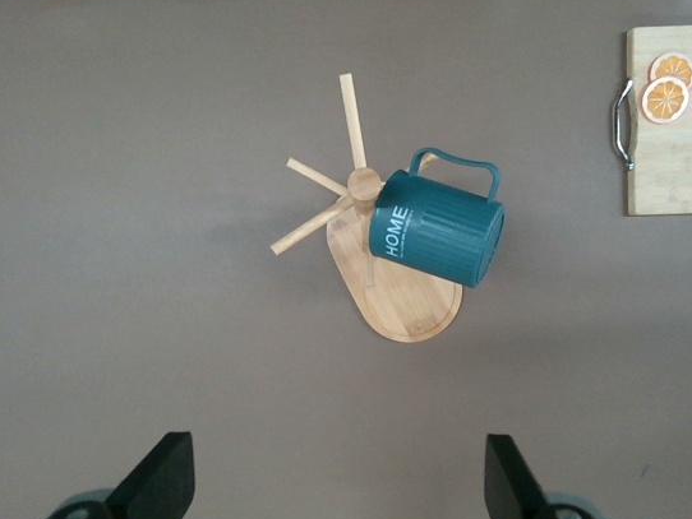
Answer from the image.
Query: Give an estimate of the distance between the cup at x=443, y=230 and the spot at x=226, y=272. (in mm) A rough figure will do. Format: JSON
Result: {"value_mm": 358}
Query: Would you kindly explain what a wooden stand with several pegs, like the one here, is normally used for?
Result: It is normally used for hanging mugs to store or dry them.
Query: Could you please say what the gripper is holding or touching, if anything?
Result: Nothing, it is empty.
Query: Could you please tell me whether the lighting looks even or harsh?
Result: The lighting looks soft and fairly even, without harsh shadows.
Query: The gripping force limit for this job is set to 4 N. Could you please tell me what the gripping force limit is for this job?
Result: The gripping force limit is 4 N.
